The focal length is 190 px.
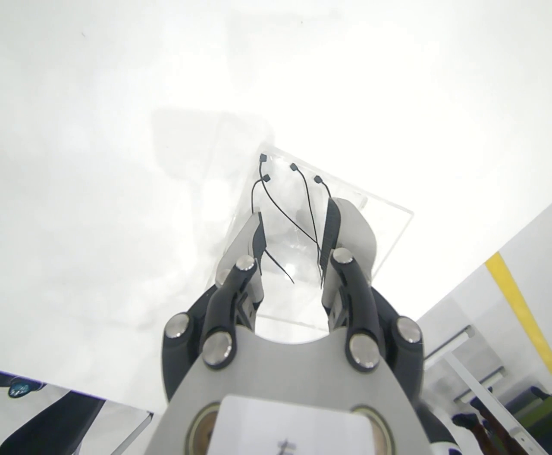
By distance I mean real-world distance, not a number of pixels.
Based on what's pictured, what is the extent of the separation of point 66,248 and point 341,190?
187mm

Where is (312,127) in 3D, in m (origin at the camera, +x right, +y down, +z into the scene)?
(0.013, -0.055, 0.125)

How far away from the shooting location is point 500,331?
135.9 centimetres

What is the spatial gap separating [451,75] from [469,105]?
27 mm

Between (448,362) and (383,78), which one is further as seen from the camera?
(448,362)

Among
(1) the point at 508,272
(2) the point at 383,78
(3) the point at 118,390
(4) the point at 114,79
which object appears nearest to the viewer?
(4) the point at 114,79

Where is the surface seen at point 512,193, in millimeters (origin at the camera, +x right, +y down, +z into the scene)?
(193, -17, 169)

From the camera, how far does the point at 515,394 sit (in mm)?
1695

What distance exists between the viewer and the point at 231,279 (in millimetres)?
80

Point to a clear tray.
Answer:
(384, 214)

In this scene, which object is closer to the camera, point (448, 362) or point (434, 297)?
point (434, 297)

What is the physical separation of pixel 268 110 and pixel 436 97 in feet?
0.38

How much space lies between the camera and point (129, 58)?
100 millimetres

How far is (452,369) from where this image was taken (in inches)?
54.44

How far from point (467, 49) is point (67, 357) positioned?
36.6cm

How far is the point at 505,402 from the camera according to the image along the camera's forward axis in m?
1.70

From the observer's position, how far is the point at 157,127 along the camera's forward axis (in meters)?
0.11

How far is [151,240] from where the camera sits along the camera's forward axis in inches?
5.18
